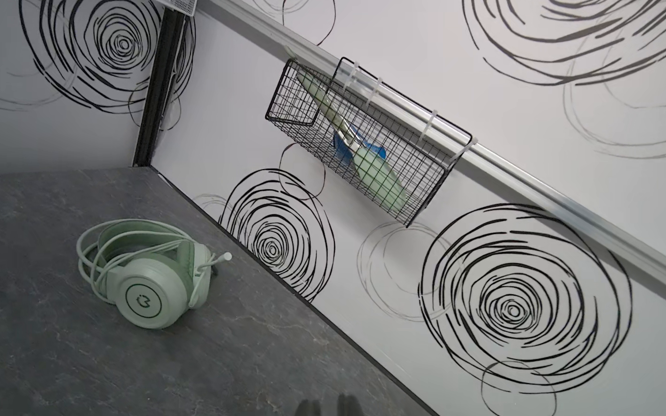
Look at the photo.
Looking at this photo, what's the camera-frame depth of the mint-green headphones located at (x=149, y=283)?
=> 415 millimeters.
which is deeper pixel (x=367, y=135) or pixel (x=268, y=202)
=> Pixel (x=268, y=202).
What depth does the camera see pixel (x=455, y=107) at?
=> 544 millimeters.
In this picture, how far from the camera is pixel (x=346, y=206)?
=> 666 millimeters.
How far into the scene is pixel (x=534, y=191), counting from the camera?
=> 491 millimeters.
